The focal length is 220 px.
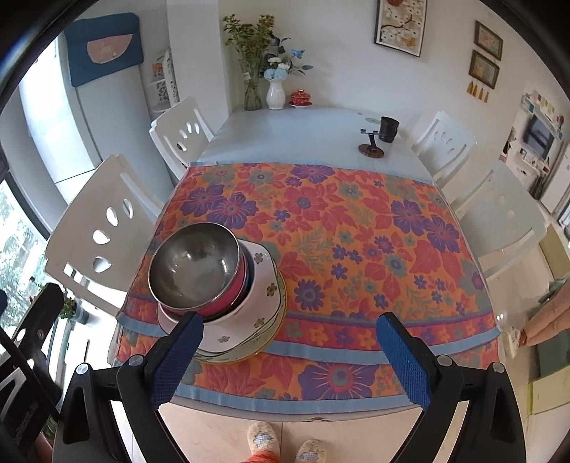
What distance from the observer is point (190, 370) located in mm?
270

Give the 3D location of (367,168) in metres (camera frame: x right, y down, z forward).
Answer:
(0.238, -0.247, 0.585)

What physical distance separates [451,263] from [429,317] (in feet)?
0.50

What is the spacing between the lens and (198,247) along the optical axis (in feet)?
0.86

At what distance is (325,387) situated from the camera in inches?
10.30

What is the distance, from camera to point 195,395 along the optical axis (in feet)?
0.82

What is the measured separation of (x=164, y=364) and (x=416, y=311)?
0.37 meters

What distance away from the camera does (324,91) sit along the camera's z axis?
90.4 cm

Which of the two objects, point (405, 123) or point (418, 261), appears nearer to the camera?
point (418, 261)

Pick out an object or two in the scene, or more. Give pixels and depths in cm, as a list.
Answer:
- red lidded cup [300, 98]: 87.6 cm
- small stand [371, 148]: 64.0 cm
- floral tablecloth [356, 249]: 39.8 cm
- pink bowl [232, 296]: 22.4 cm
- white flowered plate [246, 313]: 29.9 cm
- steel bowl [194, 265]: 26.0 cm

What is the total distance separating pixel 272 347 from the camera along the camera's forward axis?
11.46 inches

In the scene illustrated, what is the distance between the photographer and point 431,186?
1.765 ft

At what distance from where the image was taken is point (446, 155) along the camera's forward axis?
740 mm

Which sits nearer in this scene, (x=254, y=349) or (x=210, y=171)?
(x=254, y=349)

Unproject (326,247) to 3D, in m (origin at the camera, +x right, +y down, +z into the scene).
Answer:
(0.072, -0.009, 0.401)

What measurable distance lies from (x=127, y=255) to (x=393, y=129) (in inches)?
37.40

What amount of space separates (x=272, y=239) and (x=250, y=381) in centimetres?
25.1

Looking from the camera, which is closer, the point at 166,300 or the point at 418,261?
the point at 166,300
